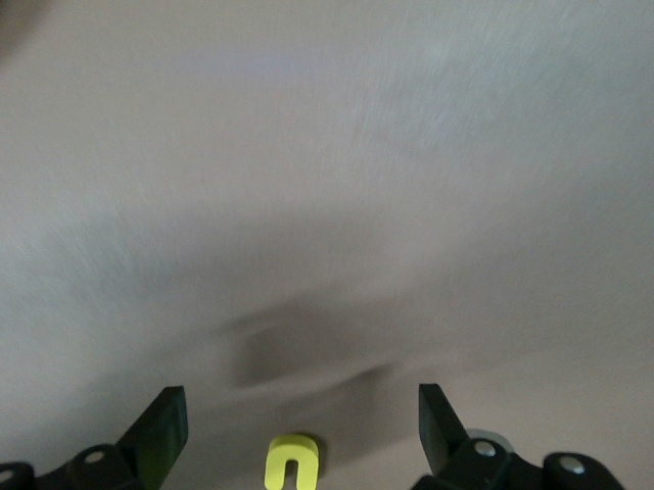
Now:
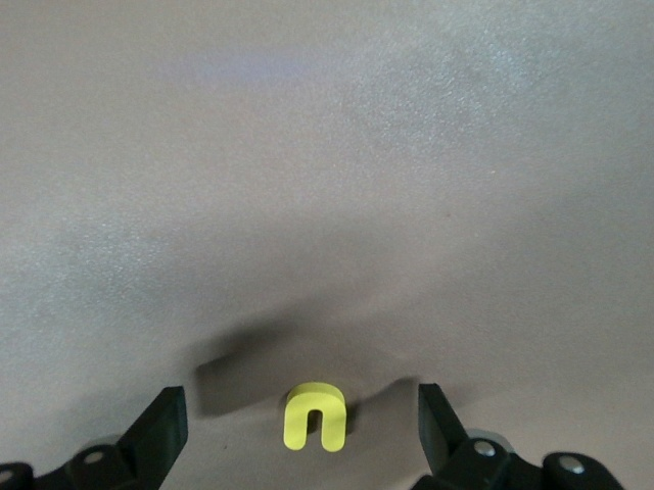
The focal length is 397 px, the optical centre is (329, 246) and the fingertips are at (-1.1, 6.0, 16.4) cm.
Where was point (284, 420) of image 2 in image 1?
[266, 463]
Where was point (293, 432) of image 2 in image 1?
[273, 475]
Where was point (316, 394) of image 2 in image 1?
[293, 446]
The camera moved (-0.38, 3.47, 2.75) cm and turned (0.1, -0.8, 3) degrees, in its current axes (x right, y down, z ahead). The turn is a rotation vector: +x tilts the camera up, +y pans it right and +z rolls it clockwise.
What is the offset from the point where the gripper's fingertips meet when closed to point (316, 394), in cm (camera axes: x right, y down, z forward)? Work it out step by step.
In image 1: (293, 446)
Lens distortion: small
Corrected for the turn = (293, 446) rotated by (-0.1, 0.8, -3) degrees = (309, 448)
Disparity in y = 448 - 394 = 54 px
Pixels from centre = 448 - 246 = 202 px
Depth = (focal length * move down - pixels from centre * move ahead) / disparity = (397 * 3.47 - 202 * 2.75) / 54 = (1377.59 - 555.5) / 54 = 822.09 / 54 = 15.2 cm
Right of the camera = (x - centre x) * depth / focal length = (316 - 329) * 15.2 / 397 = -0.5 cm
Down from the camera = (y - centre y) * depth / focal length = (394 - 246) * 15.2 / 397 = 5.7 cm
From the fingertips = (right, down, depth) - fingertips = (-0.5, 5.7, 15.2) - (-1.1, 6.0, 16.4) = (0.6, -0.3, -1.2) cm
Between the fingers? yes
